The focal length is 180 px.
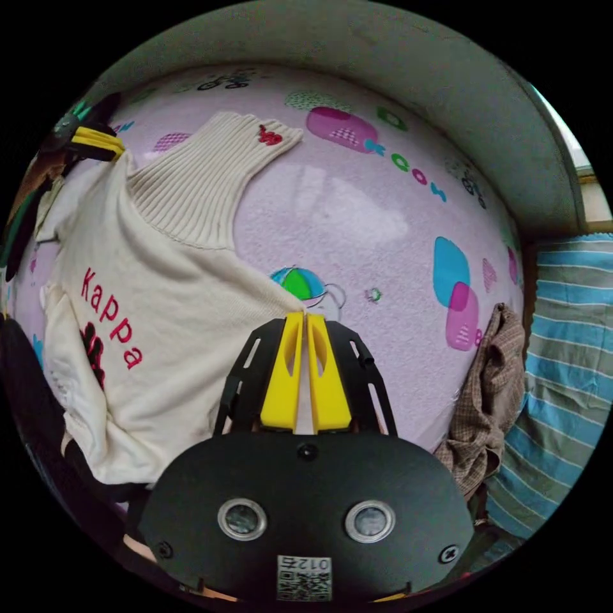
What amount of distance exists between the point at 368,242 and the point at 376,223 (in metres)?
0.033

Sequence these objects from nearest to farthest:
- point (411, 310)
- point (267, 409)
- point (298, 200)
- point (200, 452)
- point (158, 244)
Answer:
point (200, 452)
point (267, 409)
point (158, 244)
point (298, 200)
point (411, 310)

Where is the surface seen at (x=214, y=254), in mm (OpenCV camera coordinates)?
(-89, -55, 153)

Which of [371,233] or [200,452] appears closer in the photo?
[200,452]

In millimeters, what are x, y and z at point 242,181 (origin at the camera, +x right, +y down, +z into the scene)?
(-71, -144, 160)

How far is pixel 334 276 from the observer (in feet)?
0.618

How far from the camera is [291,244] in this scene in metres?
0.178

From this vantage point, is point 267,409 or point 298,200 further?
point 298,200

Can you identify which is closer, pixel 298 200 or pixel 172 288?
pixel 172 288

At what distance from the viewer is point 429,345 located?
0.735ft

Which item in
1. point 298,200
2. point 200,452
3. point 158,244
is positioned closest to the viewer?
point 200,452

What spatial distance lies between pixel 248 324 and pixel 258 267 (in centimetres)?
5.8

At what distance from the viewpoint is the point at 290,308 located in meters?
0.169

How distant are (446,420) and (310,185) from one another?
45.5 cm

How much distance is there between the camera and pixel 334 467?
4.0 cm

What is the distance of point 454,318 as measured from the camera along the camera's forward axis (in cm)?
23.8

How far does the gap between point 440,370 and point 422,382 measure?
0.047 metres

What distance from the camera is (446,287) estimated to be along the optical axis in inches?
9.09

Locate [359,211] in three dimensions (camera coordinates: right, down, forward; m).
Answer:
(0.063, -0.123, 0.194)

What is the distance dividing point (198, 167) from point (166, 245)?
0.100m

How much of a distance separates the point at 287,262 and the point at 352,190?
0.423ft

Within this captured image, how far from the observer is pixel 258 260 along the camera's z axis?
0.171 m

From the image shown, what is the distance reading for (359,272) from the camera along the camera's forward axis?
19.5 centimetres
